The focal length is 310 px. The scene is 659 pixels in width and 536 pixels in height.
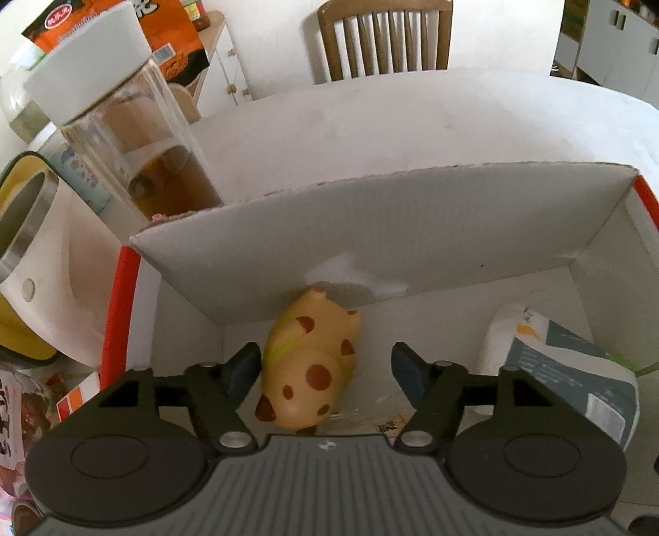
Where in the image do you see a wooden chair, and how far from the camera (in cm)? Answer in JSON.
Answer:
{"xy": [383, 36], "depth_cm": 73.2}

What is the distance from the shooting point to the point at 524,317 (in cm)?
16.3

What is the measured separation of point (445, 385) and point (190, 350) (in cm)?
13.3

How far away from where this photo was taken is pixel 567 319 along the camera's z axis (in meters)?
0.172

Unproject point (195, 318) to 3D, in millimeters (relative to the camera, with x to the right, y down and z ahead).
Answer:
(-78, 26, 170)

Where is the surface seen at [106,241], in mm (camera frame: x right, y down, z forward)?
(-161, -24, 182)

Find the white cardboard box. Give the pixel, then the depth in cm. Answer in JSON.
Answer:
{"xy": [371, 231], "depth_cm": 13.7}

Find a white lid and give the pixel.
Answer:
(92, 63)

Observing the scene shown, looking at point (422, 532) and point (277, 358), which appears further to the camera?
point (277, 358)

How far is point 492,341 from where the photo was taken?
136mm

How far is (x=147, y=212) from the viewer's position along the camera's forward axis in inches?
6.65

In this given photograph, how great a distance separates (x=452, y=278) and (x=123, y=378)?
0.180 metres

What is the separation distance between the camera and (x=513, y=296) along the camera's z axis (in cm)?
18.7

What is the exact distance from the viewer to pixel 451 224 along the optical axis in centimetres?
13.7

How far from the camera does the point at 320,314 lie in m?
0.135

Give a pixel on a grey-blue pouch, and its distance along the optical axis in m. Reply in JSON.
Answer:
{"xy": [564, 371], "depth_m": 0.110}

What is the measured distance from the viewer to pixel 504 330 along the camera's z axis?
13.9cm

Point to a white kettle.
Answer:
(36, 248)

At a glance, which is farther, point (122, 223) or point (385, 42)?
point (385, 42)

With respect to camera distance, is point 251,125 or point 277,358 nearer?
point 277,358

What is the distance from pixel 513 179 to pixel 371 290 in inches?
4.06

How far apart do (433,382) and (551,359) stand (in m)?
0.077
